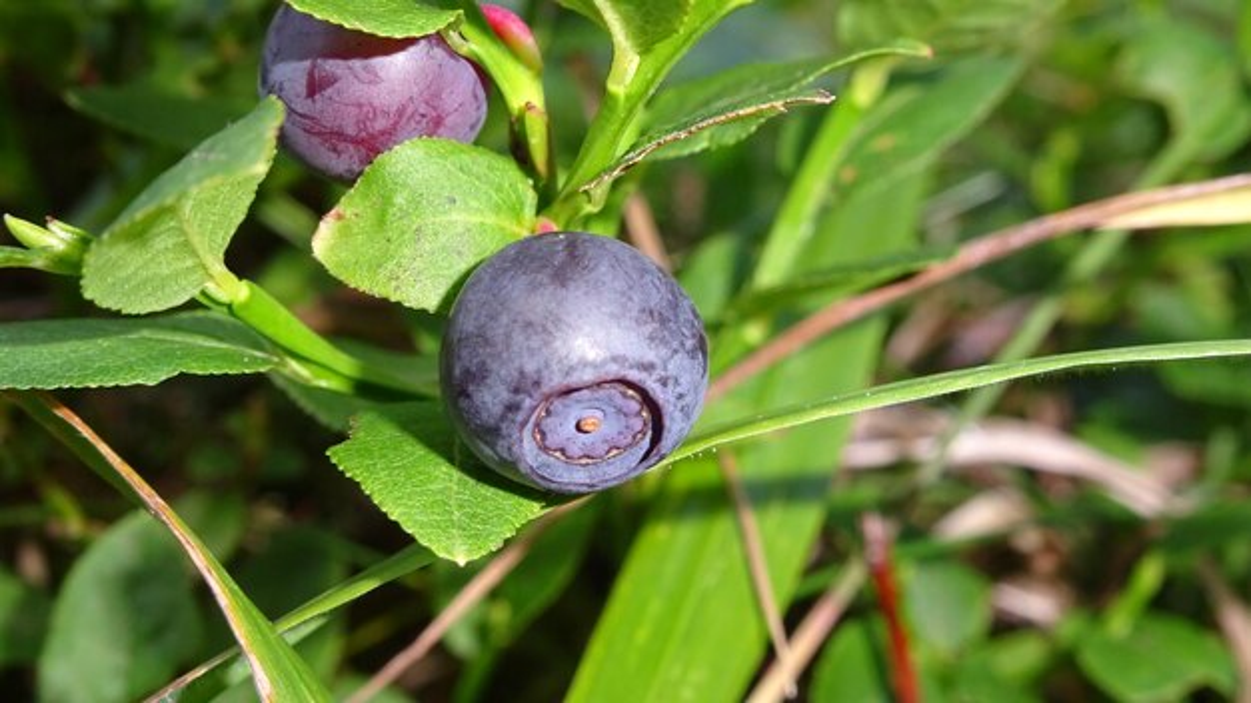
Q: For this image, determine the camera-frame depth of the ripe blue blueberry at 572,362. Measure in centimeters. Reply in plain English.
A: The estimated depth of the ripe blue blueberry at 572,362 from the camera is 6.5cm.
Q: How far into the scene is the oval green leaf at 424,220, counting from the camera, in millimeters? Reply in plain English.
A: The camera is separated from the oval green leaf at 424,220 by 73mm.
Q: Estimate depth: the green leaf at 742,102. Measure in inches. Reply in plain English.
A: The distance between the lens and the green leaf at 742,102 is 2.9in.
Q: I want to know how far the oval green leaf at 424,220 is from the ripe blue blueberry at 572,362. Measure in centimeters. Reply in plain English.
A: Between the oval green leaf at 424,220 and the ripe blue blueberry at 572,362, the distance is 1.0cm.
